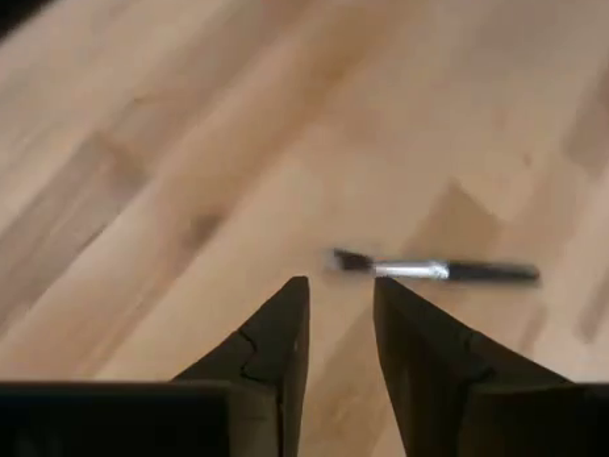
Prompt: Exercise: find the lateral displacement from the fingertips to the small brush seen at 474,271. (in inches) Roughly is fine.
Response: 4 in to the right

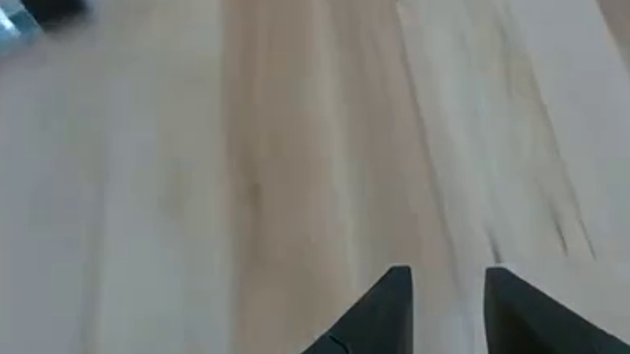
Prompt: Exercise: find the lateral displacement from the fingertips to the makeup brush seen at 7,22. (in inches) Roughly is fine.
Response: 7 in to the left

